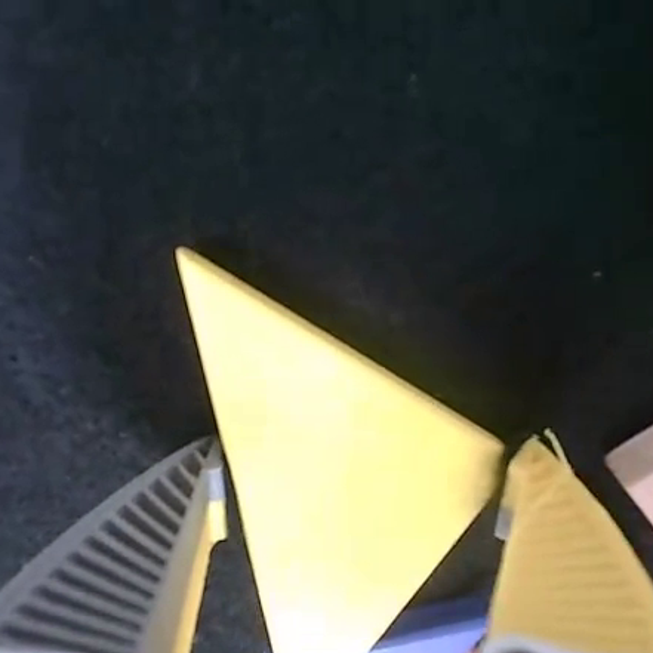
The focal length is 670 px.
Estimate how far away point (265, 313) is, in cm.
10.8
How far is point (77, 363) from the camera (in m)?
0.112
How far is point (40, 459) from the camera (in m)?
0.120
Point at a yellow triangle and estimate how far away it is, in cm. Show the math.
Location: (360, 477)
Edges: (234, 483), (473, 424)
Apparent size = sqrt((473 - 234)**2 + (483 - 424)**2) = 246 px
True size ~ 4.4 cm
Depth = focal length * true size / apparent size = 670 * 4.4 / 246 = 12.0 cm
